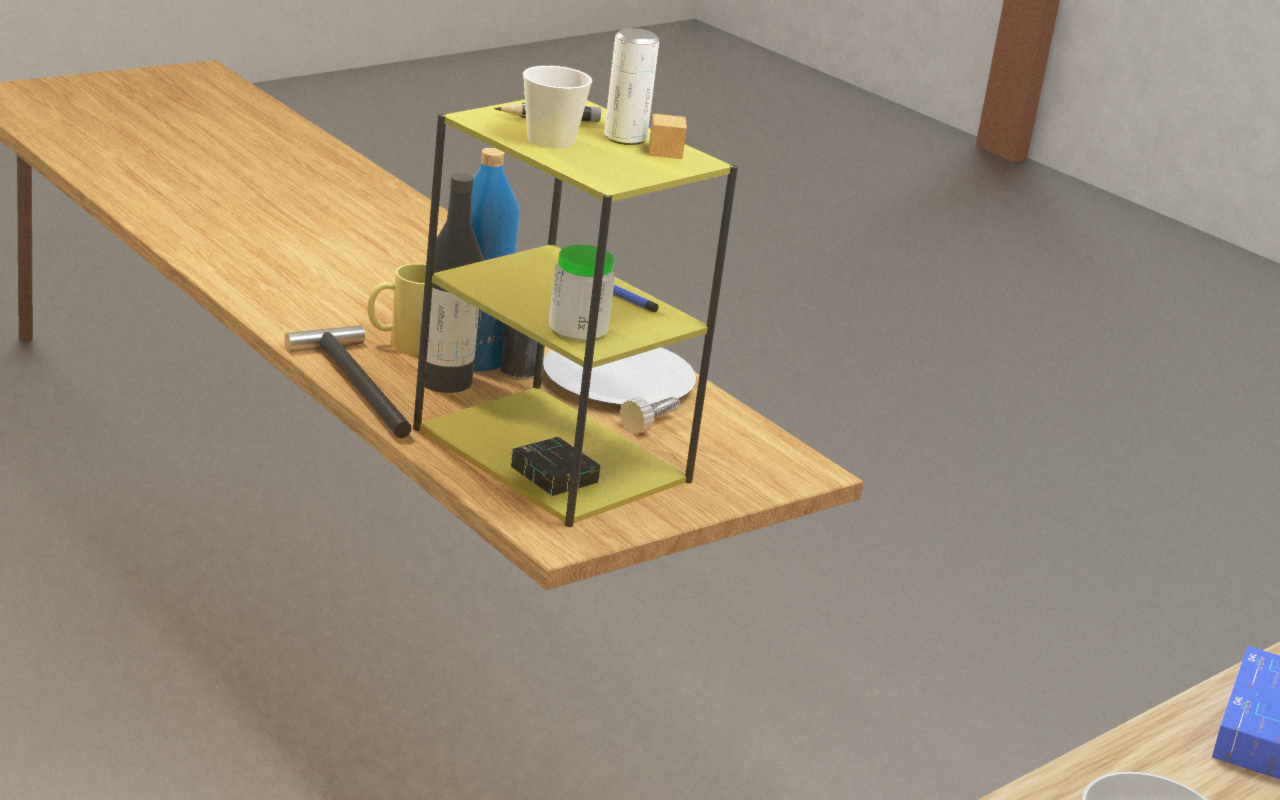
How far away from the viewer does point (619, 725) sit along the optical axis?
3389mm

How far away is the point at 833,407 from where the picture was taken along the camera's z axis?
4510 millimetres

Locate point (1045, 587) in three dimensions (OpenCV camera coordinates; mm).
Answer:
(735, 340, 3936)

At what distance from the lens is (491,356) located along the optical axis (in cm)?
304.7

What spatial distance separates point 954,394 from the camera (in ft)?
15.213

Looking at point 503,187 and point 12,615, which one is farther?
point 12,615

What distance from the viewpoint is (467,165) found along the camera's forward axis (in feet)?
18.172

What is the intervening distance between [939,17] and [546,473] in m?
3.837

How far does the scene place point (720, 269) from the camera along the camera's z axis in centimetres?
269.1

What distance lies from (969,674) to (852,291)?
63.46 inches

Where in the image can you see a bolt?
(645, 412)

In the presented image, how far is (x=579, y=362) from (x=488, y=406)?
363 mm

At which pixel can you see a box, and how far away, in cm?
[553, 465], 274.9 cm

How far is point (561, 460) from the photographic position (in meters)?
2.764

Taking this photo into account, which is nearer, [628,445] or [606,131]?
[606,131]

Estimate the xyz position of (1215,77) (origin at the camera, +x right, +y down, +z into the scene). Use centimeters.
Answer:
(148.7, -83.3, 561.2)

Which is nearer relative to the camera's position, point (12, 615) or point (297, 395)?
point (12, 615)

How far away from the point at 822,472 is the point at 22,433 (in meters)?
1.773

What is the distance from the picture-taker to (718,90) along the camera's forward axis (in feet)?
20.802
